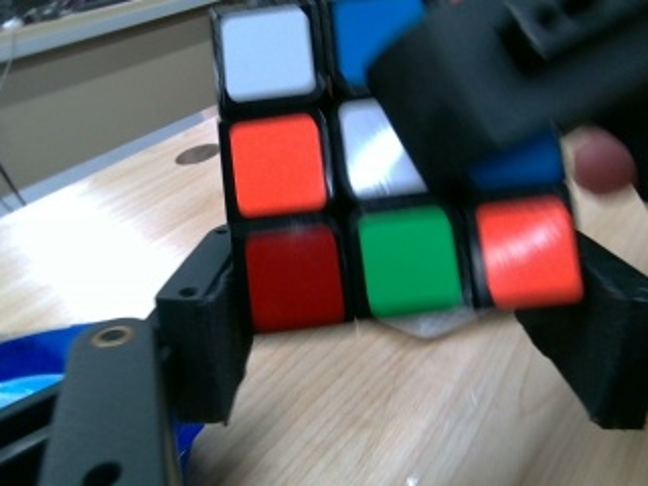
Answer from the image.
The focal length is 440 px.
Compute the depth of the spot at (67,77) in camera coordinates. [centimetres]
137.8
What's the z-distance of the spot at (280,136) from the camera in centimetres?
7.2
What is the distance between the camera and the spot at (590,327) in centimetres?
7.4
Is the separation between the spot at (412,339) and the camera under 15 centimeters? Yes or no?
No
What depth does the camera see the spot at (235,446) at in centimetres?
18.5
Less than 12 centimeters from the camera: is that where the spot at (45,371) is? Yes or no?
No
